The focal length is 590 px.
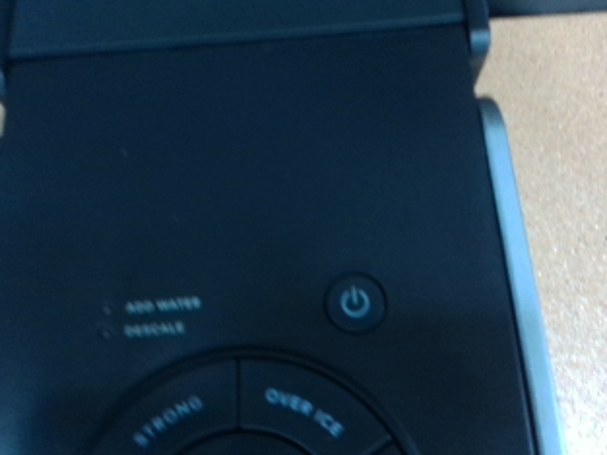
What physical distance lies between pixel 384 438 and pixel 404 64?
0.264 feet

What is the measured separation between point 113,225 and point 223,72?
0.141 feet

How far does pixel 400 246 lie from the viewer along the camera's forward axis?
0.398ft

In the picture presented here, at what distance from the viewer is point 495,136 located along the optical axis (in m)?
0.129

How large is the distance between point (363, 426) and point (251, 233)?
0.044 meters

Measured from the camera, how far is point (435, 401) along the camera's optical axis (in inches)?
4.38

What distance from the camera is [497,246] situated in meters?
0.120

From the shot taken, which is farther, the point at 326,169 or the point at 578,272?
the point at 578,272

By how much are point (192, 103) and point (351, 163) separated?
3.9cm

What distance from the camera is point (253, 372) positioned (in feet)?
0.374

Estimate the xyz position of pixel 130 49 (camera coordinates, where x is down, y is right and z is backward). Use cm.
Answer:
(-4.2, -4.1, -14.2)

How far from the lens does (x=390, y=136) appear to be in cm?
12.9

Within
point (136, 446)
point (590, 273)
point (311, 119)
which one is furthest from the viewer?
point (590, 273)

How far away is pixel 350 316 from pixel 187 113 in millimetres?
59

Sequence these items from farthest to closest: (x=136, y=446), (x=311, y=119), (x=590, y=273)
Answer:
(x=590, y=273) → (x=311, y=119) → (x=136, y=446)

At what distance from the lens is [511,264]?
4.69 inches

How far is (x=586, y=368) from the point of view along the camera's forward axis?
0.400 m

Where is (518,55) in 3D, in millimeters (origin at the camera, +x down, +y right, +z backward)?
(-138, 172, -475)

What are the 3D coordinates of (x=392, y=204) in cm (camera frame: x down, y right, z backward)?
(-0.5, 1.9, -12.4)

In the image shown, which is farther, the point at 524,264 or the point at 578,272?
the point at 578,272

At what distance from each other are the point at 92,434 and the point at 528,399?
82 millimetres

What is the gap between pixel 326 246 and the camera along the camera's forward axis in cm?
12.2
